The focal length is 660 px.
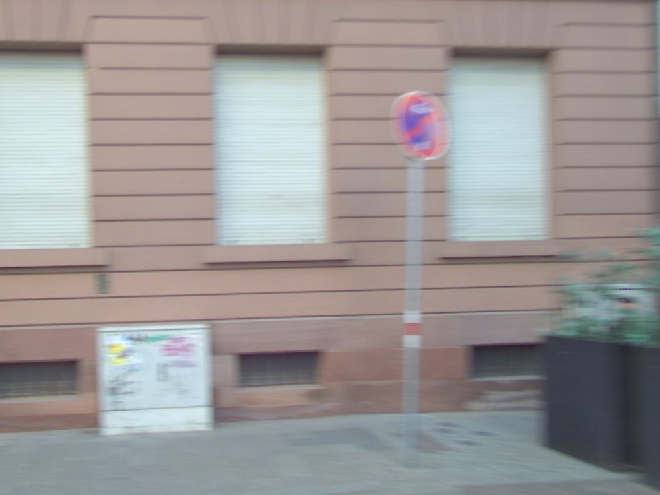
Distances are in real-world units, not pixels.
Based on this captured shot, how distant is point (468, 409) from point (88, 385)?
4.24 m

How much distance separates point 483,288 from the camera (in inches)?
311

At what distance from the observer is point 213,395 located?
22.5ft

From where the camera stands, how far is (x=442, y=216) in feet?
25.7

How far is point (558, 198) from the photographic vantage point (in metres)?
8.33

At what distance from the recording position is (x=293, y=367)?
7393 millimetres

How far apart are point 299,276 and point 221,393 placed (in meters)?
1.51

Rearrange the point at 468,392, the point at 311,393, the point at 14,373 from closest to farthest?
the point at 14,373, the point at 311,393, the point at 468,392

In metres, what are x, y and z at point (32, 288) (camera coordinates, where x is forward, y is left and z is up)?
(6.51, 3.11, -0.41)

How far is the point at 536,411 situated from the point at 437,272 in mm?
1875

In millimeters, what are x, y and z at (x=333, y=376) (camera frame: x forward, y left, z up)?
(7290, -28, -1382)

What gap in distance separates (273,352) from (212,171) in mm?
2024

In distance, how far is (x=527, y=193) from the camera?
8405mm

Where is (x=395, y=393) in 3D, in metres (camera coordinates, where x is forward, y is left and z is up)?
(7.51, -0.71, -1.58)

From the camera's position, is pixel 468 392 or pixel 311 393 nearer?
pixel 311 393

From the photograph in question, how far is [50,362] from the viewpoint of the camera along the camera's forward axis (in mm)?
6576

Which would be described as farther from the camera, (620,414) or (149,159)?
(149,159)

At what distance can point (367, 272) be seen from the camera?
24.8 ft

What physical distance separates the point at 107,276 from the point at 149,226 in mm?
688

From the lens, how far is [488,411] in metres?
7.75

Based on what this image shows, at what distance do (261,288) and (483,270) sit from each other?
2.56 m

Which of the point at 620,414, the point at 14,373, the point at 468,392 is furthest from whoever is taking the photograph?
the point at 468,392

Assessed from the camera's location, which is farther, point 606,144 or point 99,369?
point 606,144
